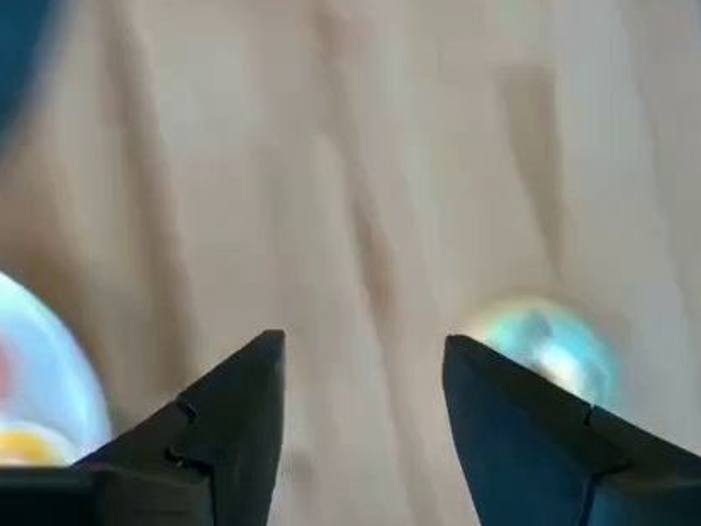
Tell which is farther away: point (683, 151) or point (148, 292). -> Point (683, 151)
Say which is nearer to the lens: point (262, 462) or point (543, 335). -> Point (262, 462)
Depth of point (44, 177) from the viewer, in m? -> ~0.259 m
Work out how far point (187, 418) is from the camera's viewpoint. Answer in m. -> ~0.067 m
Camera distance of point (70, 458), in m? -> ~0.237 m
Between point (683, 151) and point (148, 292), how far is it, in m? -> ~0.311 m
